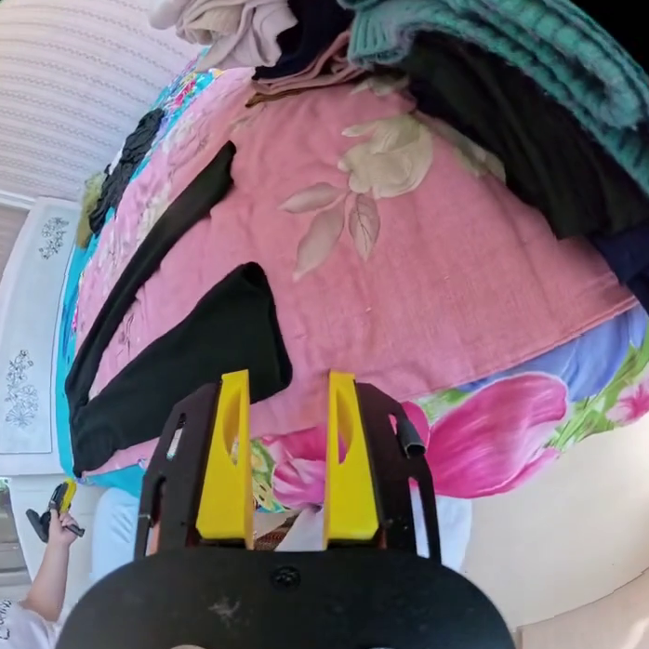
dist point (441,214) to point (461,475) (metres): 0.168
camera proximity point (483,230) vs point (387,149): point (483,230)
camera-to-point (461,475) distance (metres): 0.138
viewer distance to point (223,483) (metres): 0.060
